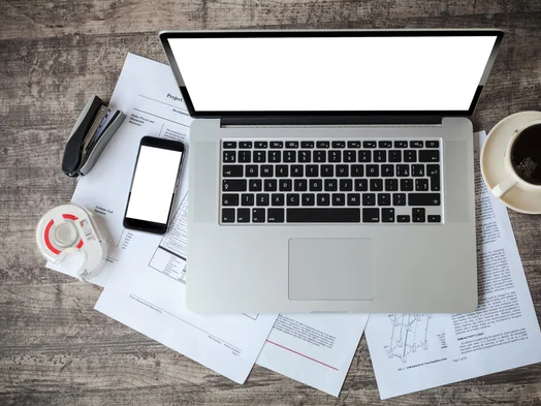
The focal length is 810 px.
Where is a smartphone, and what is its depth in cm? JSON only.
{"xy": [154, 185], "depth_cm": 104.5}
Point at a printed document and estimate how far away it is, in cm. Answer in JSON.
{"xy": [467, 333], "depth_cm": 102.7}
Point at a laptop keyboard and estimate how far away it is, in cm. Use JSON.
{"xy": [331, 181], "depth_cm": 101.5}
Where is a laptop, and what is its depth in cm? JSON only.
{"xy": [332, 169], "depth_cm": 101.6}
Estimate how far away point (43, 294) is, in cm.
104.8
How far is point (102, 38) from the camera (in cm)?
107.2
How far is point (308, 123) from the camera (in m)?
1.02
